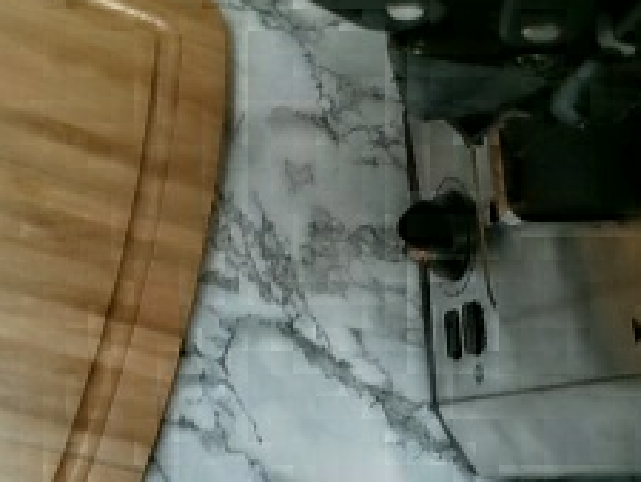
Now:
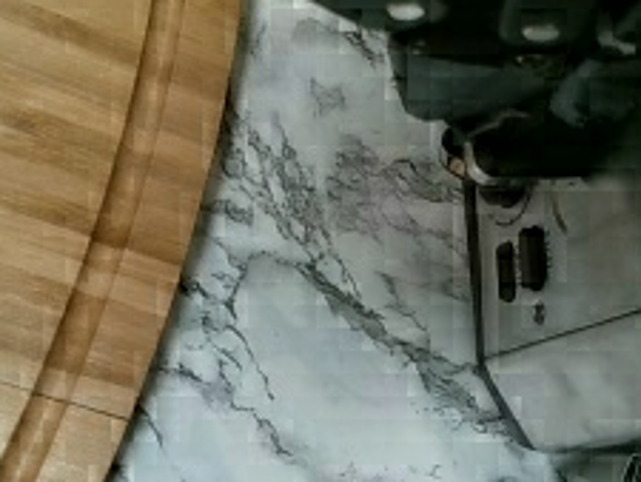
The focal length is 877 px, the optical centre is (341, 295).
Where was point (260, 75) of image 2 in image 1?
[240, 159]
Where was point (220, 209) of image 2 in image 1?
[211, 279]
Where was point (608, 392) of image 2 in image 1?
[535, 443]
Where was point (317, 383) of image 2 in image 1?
[298, 426]
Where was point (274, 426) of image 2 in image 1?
[263, 465]
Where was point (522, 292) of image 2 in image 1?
[466, 354]
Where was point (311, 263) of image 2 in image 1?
[290, 322]
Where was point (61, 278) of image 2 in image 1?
[83, 354]
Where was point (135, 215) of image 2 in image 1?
[142, 295]
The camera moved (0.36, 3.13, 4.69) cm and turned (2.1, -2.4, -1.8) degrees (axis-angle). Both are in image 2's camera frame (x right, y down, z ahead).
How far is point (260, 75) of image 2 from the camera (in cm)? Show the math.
Same point in image 1: (240, 159)
Lens distortion: small
Without the rotation = (240, 159) rotated by (-2.1, 2.4, 1.8) degrees = (281, 190)
Shift in y = 190 - 75 = 115 px
Pixels from centre = 190 - 295 = -105 px
Depth = (focal length * move down - pixels from centre * move ahead) / shift = (877 * 3.13 - (-105) * 4.69) / 115 = (2745.01 - (-492.45)) / 115 = 3237.46 / 115 = 28.2 cm
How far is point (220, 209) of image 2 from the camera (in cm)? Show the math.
Same point in image 1: (211, 279)
Lens distortion: small
Without the rotation = (211, 279) rotated by (-2.1, 2.4, 1.8) degrees = (248, 308)
Shift in y = 308 - 209 = 99 px
Pixels from centre = 308 - 295 = 13 px
Depth = (focal length * move down - pixels from centre * move ahead) / shift = (877 * 3.13 - 13 * 4.69) / 99 = (2745.01 - 60.97) / 99 = 2684.04 / 99 = 27.1 cm
